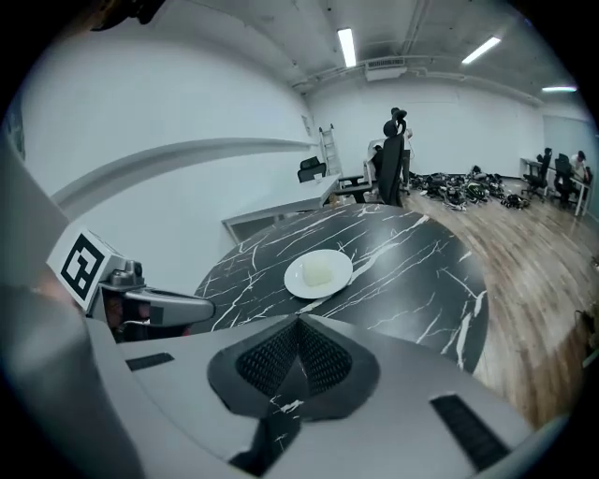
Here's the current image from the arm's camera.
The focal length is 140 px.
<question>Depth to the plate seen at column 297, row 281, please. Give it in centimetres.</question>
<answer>Around 30.9 cm.</answer>
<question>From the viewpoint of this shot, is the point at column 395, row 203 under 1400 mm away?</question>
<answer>Yes.</answer>
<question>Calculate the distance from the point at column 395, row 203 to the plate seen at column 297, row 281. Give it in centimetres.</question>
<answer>Around 94.3 cm.</answer>
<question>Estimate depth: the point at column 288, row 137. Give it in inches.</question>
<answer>Around 85.4 in.</answer>
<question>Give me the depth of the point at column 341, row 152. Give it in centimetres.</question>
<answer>Around 340.1 cm.</answer>
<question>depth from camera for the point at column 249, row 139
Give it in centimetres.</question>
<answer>Around 139.5 cm.</answer>
